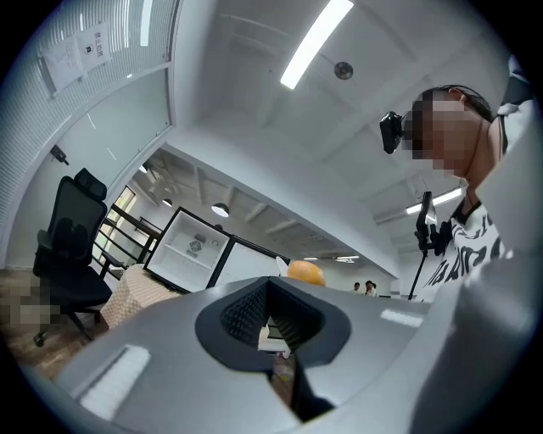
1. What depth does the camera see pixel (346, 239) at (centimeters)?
Pixel (346, 239) sits about 251.0 centimeters away.
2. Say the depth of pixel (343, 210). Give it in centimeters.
Roughly 275.2 centimeters.
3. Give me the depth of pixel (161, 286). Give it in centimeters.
Maybe 56.5 centimeters.
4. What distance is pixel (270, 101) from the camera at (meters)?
It's about 1.909 meters away.
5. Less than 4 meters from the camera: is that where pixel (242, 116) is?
yes
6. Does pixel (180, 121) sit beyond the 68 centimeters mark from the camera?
yes
